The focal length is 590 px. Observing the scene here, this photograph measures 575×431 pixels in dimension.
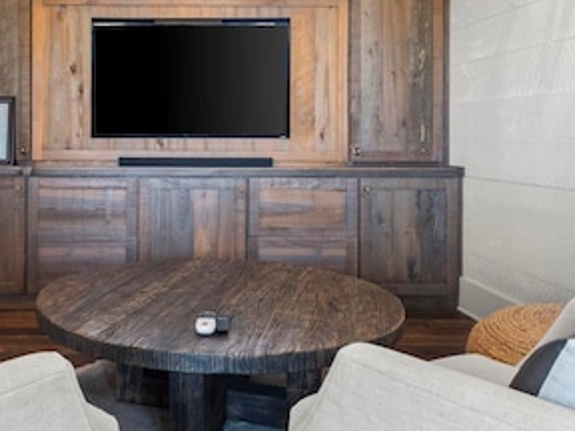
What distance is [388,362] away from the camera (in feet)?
3.22

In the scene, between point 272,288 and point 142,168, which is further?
point 142,168

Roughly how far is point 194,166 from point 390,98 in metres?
1.17

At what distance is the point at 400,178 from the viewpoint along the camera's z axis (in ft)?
10.8

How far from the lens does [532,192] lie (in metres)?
2.72

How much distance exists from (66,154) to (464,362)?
243cm

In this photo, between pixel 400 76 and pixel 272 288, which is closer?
pixel 272 288

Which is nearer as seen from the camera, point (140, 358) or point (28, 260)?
point (140, 358)

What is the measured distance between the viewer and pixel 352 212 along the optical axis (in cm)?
326

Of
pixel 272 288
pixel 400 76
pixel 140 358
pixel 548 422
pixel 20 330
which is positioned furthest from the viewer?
pixel 400 76

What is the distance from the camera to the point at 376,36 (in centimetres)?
333

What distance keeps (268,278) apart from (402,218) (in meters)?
1.45

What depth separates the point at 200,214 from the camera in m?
3.13

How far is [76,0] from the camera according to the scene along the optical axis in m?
3.08

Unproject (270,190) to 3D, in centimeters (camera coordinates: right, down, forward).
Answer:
(-10, -14, 317)

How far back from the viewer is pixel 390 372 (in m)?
0.96

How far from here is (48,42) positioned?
122 inches

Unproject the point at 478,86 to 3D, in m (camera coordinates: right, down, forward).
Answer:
(0.95, -0.67, 3.09)

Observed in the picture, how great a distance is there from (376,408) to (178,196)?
2.29 metres

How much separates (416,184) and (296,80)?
0.87 meters

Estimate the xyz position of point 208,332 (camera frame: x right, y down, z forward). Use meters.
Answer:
(-0.20, 0.28, 1.47)

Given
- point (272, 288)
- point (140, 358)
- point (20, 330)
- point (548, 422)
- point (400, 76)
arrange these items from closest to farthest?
point (548, 422) → point (140, 358) → point (272, 288) → point (20, 330) → point (400, 76)

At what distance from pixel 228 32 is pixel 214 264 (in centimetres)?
157
